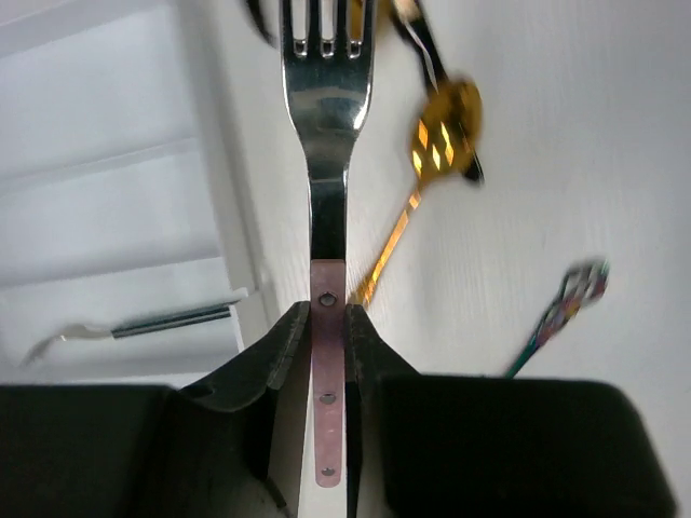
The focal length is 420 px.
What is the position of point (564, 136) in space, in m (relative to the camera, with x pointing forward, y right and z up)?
(0.256, 0.137, 0.079)

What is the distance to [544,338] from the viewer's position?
0.281m

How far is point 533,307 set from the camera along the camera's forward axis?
0.916 feet

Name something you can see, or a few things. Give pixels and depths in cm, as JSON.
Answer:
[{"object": "white tray", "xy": [109, 162], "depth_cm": 32.7}, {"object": "silver fork", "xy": [326, 120], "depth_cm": 12.7}, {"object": "multicolour fork", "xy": [561, 308], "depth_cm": 27.5}, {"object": "gold spoon", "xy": [443, 141], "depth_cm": 26.7}]

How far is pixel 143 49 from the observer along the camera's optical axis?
0.304 metres

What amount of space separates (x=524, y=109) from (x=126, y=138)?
0.283 m

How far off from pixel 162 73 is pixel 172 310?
178mm

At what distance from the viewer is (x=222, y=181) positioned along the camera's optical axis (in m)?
0.308

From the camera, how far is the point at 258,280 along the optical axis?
31.5cm

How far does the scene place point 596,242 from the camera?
0.264 metres

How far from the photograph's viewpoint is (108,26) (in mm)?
307

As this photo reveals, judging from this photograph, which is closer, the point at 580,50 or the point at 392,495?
the point at 392,495

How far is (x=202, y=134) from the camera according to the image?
30.5cm

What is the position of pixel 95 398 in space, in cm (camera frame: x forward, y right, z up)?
(3.4, -2.0, -1.1)

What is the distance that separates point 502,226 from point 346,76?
0.598ft

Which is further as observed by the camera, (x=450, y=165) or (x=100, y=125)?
(x=100, y=125)

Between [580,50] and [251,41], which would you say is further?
[251,41]
